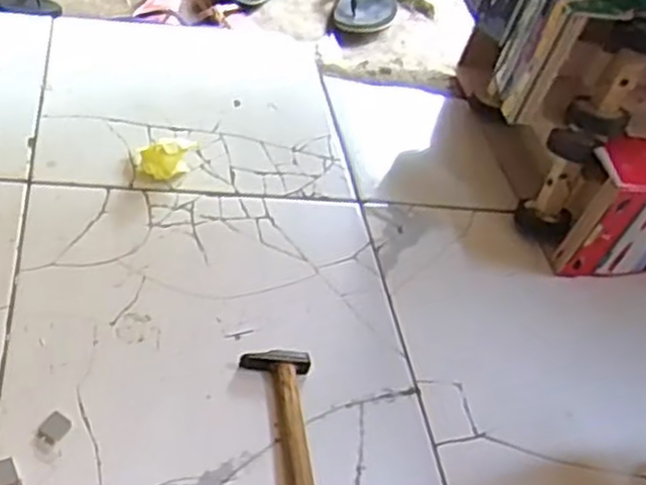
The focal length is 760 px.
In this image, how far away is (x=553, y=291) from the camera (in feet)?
3.040

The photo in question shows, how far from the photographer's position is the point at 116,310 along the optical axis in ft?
2.410

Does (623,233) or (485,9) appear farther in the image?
(485,9)

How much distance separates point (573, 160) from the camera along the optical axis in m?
0.934

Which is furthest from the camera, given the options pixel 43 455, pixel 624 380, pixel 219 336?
pixel 624 380

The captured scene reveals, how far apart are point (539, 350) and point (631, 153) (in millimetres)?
243

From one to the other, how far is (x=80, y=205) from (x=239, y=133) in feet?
0.835

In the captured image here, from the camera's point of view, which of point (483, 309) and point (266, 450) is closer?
point (266, 450)

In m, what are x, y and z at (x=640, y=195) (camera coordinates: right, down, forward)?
(0.319, -0.048, 0.876)

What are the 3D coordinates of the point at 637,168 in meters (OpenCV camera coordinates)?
(0.325, -0.077, 0.900)

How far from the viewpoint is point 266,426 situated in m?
0.688

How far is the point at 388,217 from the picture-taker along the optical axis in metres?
0.951

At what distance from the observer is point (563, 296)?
0.924 meters

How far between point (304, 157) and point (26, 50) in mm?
423

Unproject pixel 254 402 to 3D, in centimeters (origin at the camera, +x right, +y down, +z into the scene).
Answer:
(-6.6, 14.9, 70.3)

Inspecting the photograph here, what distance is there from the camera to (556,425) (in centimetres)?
79.3

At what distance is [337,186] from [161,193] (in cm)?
22.3

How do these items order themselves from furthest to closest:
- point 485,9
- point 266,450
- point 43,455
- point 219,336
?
point 485,9, point 219,336, point 266,450, point 43,455

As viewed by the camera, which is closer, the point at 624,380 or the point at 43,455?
the point at 43,455

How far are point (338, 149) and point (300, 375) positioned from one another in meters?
0.378

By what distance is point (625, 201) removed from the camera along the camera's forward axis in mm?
883

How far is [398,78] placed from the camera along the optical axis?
122.4cm

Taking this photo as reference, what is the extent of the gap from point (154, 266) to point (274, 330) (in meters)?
0.144
